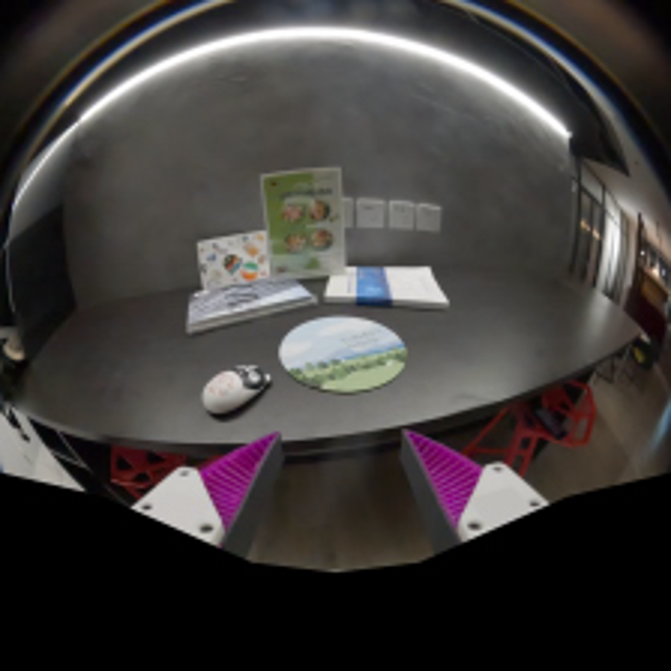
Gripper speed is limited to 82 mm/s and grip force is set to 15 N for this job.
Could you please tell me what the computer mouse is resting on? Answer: The dark table.
distance camera the upright green-and-white display card located at <301, 220> Answer: 65.7 centimeters
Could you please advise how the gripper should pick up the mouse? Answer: Grasp it gently by its sides and avoid pressing the buttons.
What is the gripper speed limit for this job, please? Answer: The gripper speed limit is 82 mm/s.
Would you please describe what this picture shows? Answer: A gripper with purple ridged fingers faces a dark table holding a mouse, a round landscape-printed mat, booklets and an upright green sign, with a grey wall behind.
Between the blue-and-white leaflet located at <393, 289> and the grey mouse located at <235, 387>, which is at greater depth? Answer: the blue-and-white leaflet
